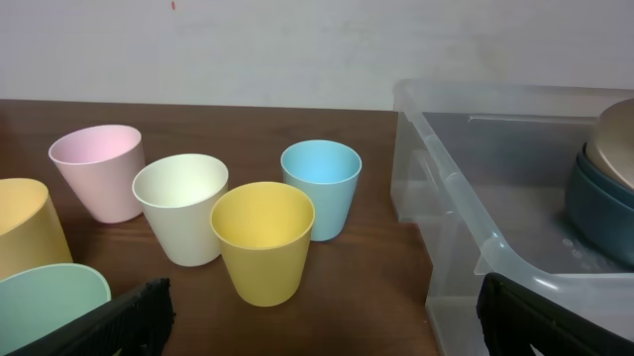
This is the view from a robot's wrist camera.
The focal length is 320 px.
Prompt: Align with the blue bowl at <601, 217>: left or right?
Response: right

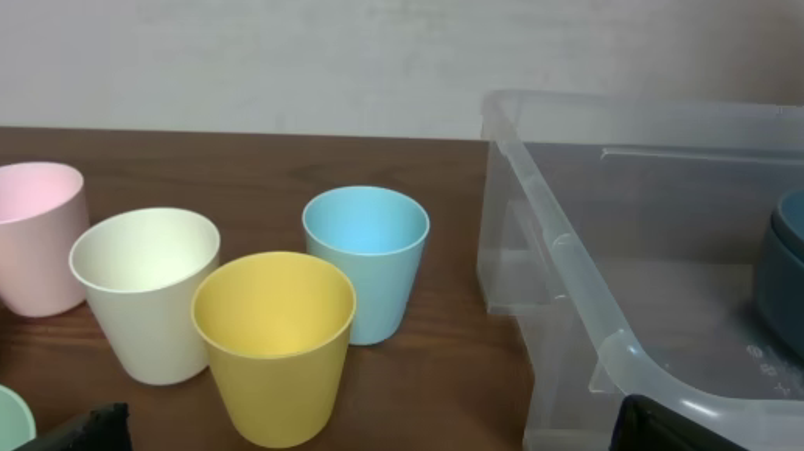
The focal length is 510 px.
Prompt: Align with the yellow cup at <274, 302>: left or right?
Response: left

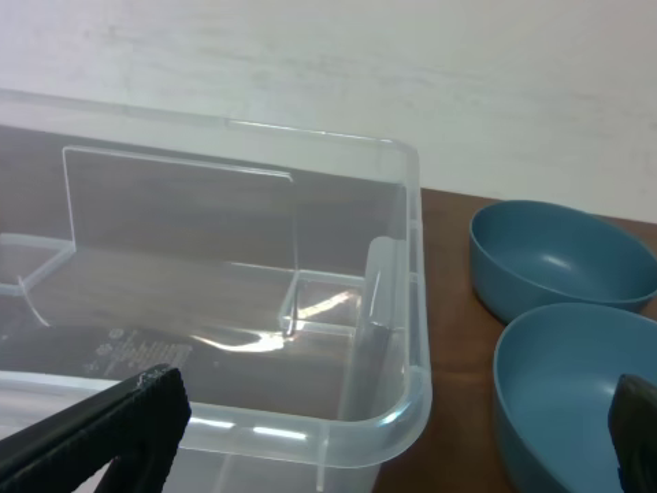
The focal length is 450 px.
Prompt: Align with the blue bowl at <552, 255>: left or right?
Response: right

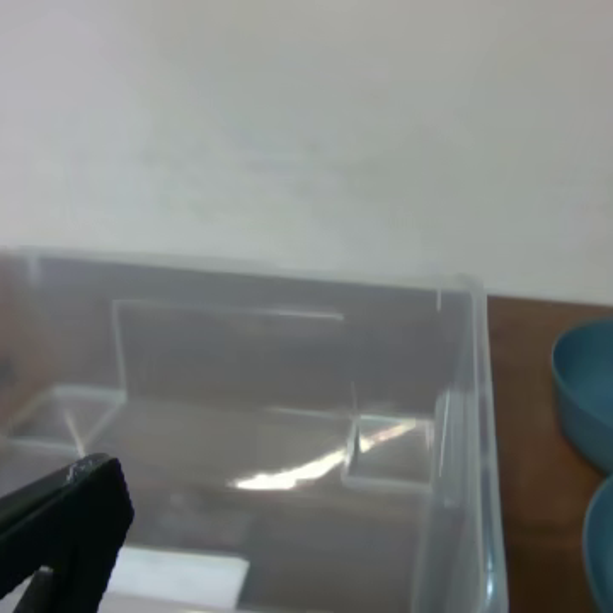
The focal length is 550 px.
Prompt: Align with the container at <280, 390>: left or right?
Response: left

